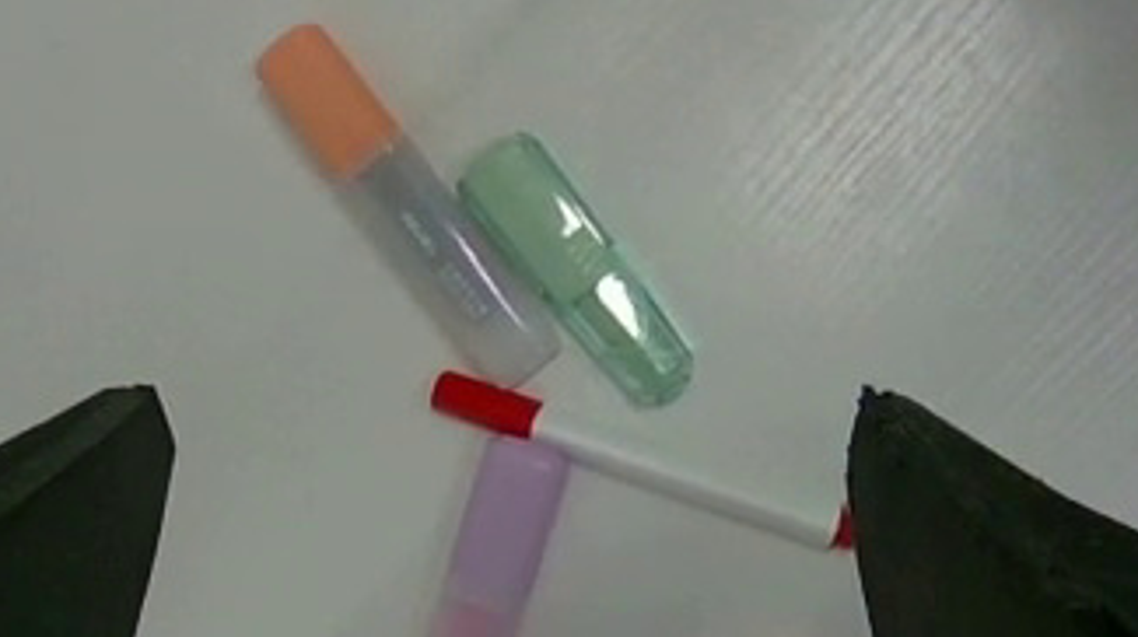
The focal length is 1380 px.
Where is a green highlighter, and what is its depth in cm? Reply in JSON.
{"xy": [583, 267], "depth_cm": 37.5}
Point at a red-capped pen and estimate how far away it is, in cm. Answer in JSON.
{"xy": [635, 456], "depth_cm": 37.9}
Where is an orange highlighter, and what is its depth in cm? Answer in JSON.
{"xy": [365, 145], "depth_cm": 38.3}
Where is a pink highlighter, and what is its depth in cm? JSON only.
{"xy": [470, 621], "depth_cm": 38.4}
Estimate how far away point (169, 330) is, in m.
0.405
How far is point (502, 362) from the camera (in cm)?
38.5
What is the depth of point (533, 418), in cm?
38.1
